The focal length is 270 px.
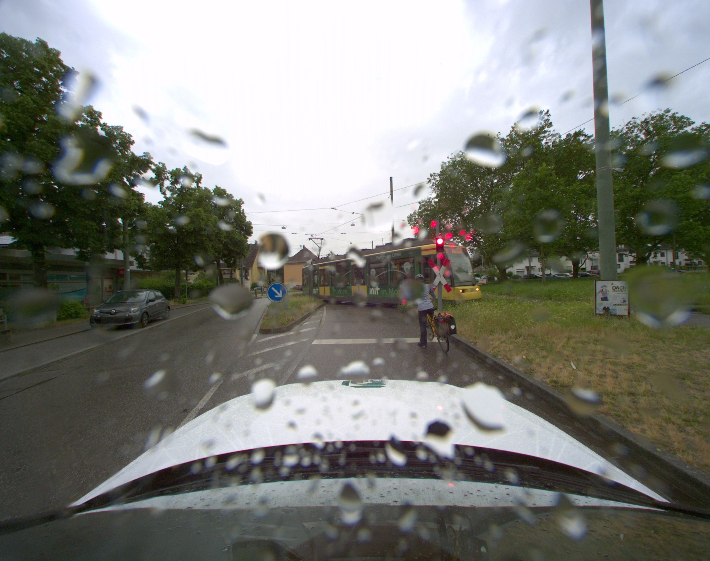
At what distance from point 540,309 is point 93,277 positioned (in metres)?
29.6

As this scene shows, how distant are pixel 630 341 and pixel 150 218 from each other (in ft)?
83.7

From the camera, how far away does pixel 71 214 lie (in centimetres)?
1302

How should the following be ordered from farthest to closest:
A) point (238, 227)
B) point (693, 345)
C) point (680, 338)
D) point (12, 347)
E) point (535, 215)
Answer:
point (238, 227)
point (535, 215)
point (12, 347)
point (680, 338)
point (693, 345)

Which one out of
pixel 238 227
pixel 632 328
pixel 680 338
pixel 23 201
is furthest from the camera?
pixel 238 227

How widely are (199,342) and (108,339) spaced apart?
570cm

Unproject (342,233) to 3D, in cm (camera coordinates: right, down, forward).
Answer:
(-156, -412, 2424)

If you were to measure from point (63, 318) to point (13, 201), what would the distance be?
5364 mm

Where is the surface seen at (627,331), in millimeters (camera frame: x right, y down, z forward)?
(5676, 1100, 5631)

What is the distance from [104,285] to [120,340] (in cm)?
2032

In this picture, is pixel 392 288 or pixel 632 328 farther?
pixel 392 288

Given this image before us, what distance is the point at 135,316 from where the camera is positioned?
10.5 meters

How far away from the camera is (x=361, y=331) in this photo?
7913 millimetres

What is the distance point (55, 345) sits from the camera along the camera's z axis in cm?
784

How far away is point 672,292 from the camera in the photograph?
10.8 m

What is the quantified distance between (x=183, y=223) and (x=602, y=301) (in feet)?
82.8

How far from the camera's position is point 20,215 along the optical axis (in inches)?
473

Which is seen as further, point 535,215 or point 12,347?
point 535,215

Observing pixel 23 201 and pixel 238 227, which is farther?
pixel 238 227

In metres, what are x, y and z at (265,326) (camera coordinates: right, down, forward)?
(-3.01, 1.51, 8.51)

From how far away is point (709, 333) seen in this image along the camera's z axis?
17.3ft

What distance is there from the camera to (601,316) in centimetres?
653

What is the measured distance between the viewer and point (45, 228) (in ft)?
41.1
